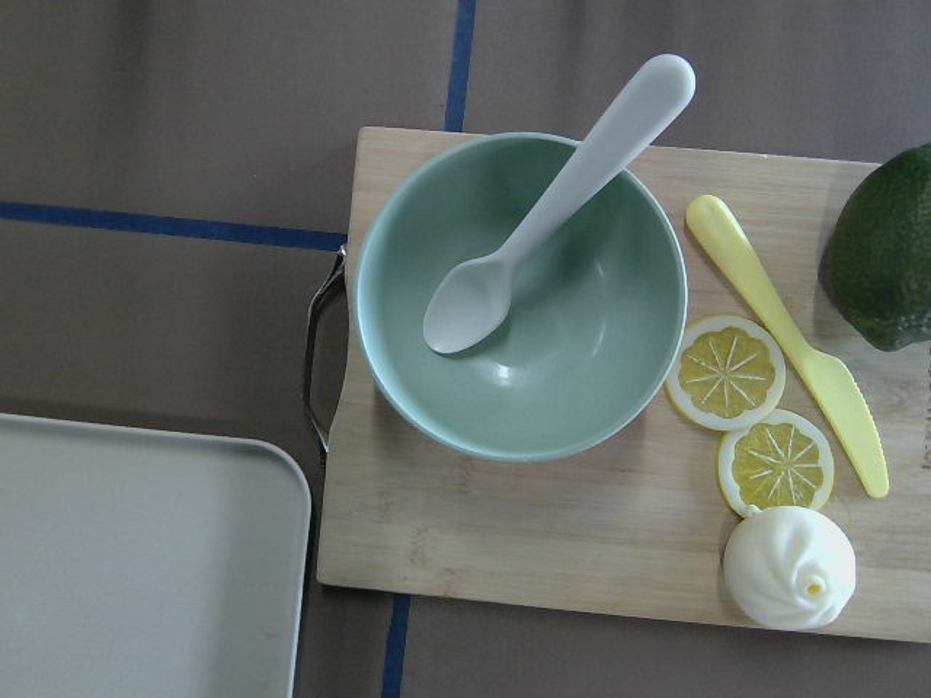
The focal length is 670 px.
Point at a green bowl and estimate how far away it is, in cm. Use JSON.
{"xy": [584, 349], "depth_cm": 31.4}
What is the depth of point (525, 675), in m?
0.354
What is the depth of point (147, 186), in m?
0.372
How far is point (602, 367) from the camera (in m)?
0.302
